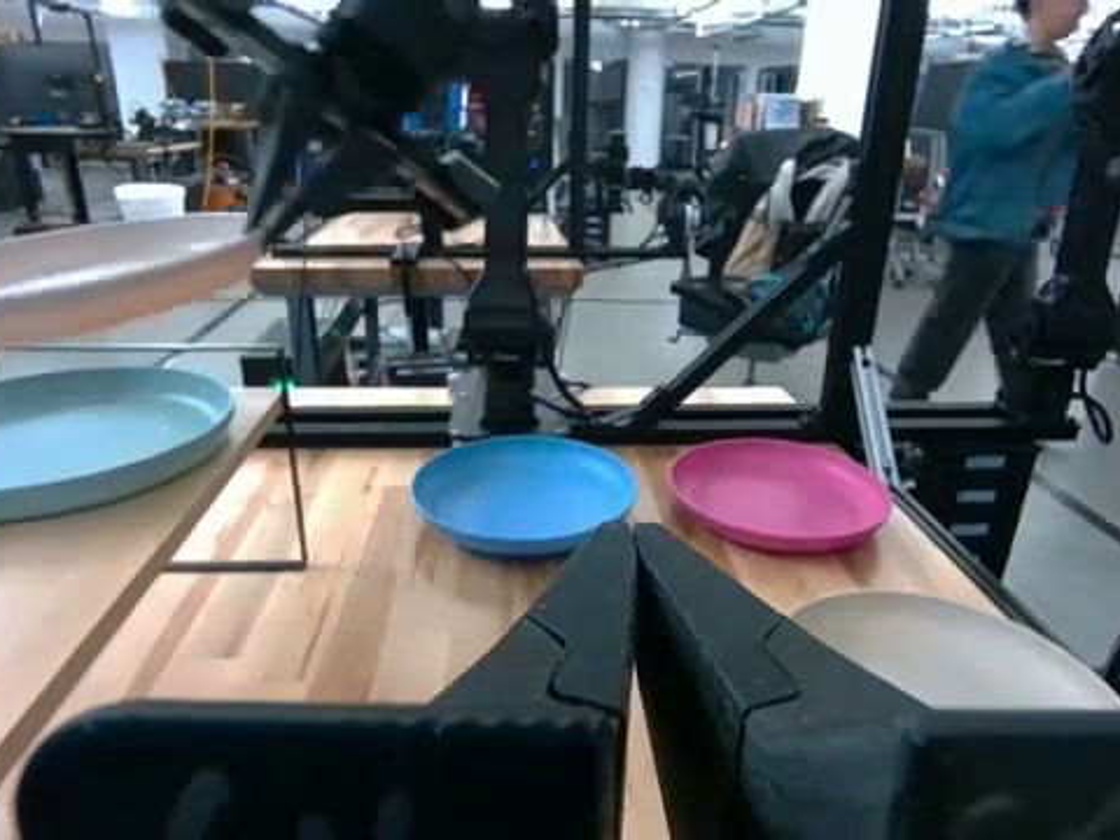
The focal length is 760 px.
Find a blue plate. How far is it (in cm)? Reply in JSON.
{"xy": [514, 493], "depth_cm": 69.4}
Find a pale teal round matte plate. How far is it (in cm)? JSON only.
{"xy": [29, 446], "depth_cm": 43.4}
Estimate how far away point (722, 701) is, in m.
0.065
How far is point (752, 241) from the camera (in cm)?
251.8
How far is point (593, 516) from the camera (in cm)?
65.6
